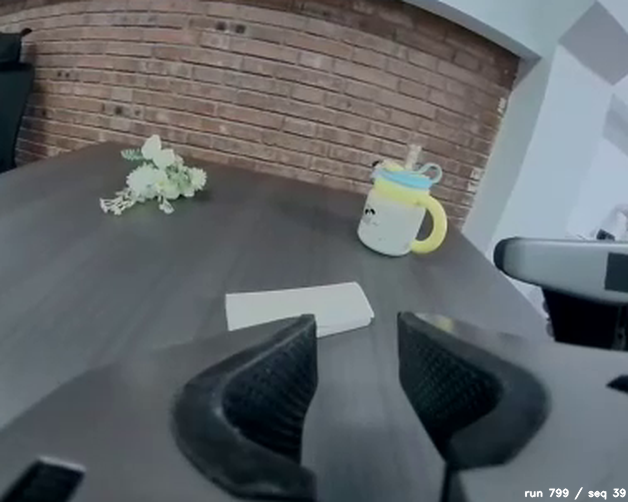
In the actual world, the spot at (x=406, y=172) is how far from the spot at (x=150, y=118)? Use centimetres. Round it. 94
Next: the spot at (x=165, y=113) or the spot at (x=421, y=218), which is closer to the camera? spot at (x=421, y=218)
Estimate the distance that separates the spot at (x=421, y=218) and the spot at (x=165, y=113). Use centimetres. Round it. 94
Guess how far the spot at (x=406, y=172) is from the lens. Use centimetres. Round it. 40
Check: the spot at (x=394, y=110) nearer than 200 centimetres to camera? Yes.
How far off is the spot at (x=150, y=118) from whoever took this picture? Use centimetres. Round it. 79
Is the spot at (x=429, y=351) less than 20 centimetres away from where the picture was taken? Yes.
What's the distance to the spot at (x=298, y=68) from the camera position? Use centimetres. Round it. 70
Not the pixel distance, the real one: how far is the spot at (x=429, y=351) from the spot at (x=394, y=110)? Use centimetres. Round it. 88
